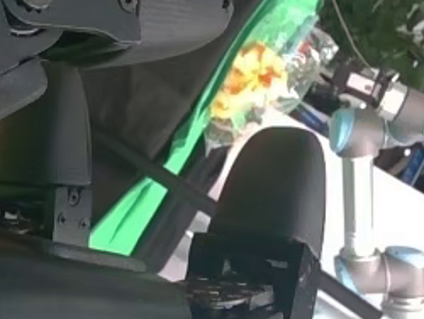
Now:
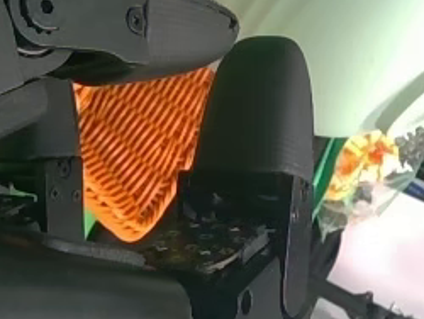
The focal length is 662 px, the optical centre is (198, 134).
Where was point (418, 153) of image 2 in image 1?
[305, 80]
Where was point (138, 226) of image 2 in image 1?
hidden
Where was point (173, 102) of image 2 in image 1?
hidden
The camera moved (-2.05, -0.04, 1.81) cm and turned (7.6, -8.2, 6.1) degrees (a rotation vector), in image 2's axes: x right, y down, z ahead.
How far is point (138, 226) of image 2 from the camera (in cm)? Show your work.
Same point in image 1: hidden, so can't triangulate
Depth by eye ≈ 43.5 cm
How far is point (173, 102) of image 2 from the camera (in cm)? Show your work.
Same point in image 1: hidden, so can't triangulate
Depth by eye ≈ 46.5 cm
